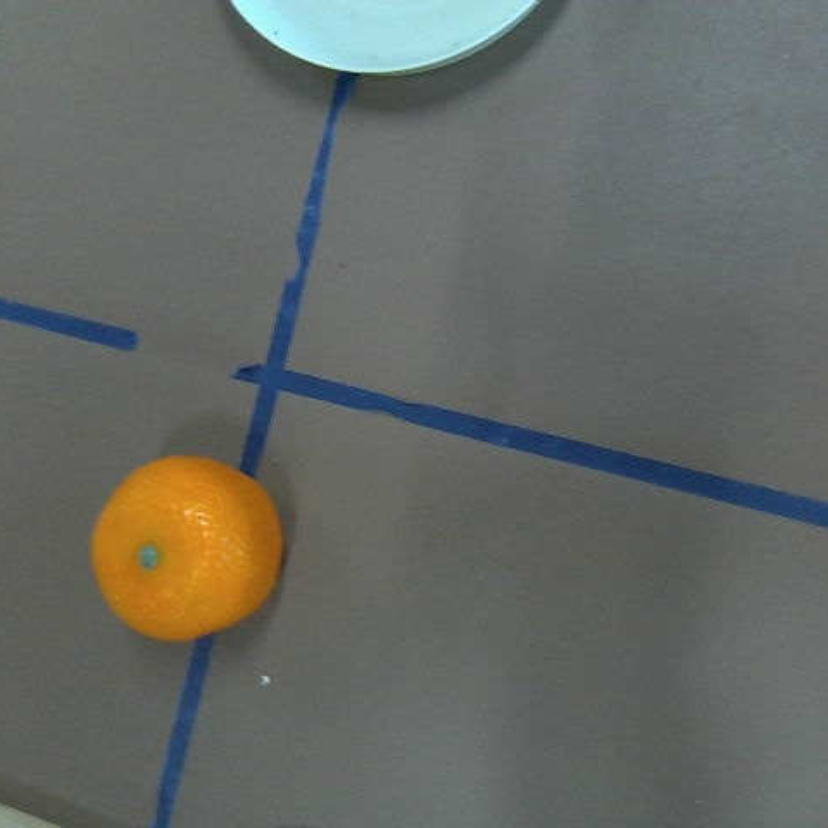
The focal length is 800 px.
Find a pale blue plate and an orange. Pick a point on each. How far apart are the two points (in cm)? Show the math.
Pale blue plate: pixel (347, 35), depth ~ 36.0 cm
Orange: pixel (187, 533), depth ~ 31.3 cm
Difference across the image ~ 22.4 cm
Depth difference = 36.0 - 31.3 = 4.7 cm
Straight-line distance = sqrt(difference across the image**2 + depth difference**2) = sqrt(22.4**2 + 4.7**2) = 22.9 cm
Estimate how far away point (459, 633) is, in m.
0.34
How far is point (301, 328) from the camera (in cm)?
36.5
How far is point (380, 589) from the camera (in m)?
0.35
